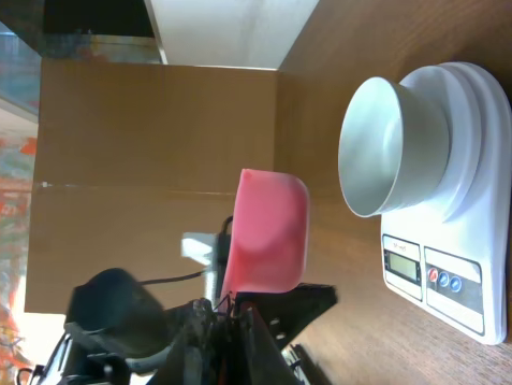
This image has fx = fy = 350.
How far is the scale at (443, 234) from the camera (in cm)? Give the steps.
Actual span: about 21.7 cm
Edge pixels: (442, 319), (452, 62)
Apparent span = sqrt((452 - 442)^2 + (319 - 62)^2) = 257 px
Distance = focal length * actual span / apparent span = 350 * 21.7 / 257 = 29.6 cm
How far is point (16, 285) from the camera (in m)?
2.541
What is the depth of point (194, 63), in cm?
112.0
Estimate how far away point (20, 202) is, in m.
2.563
